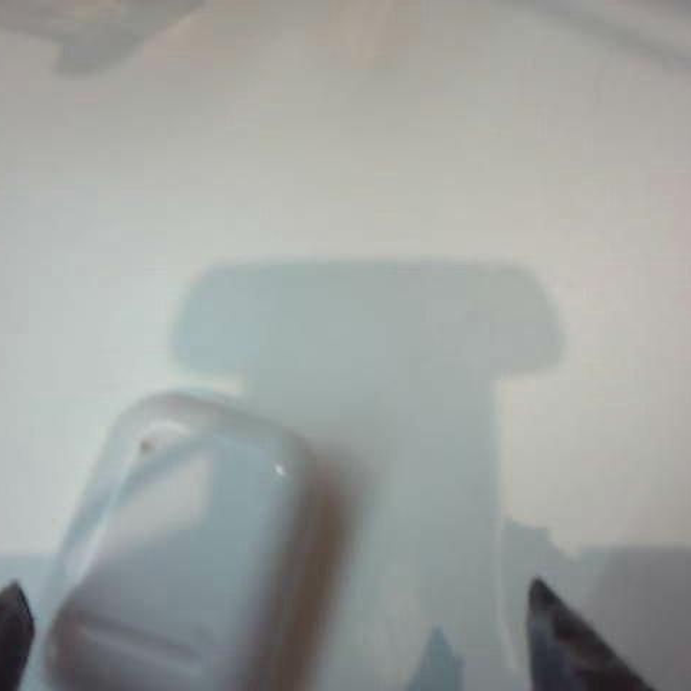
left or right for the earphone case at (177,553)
Left.
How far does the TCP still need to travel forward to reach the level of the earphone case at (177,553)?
1.6 cm.
